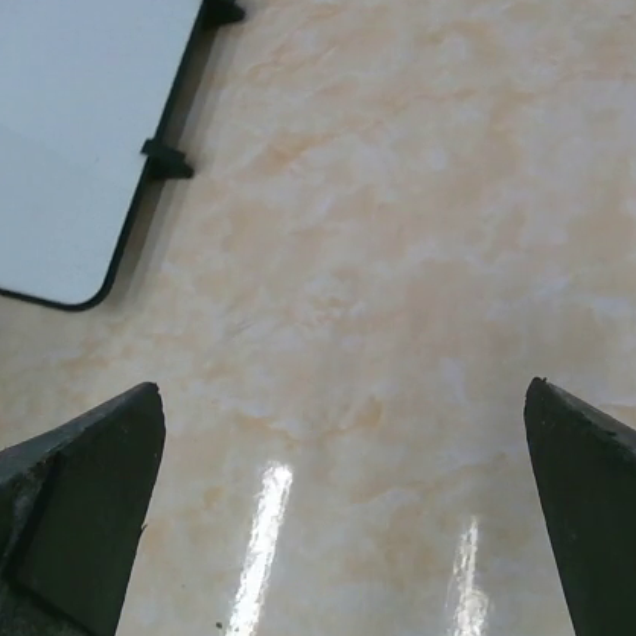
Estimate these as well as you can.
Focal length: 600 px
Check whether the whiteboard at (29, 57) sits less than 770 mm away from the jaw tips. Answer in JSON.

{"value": true}

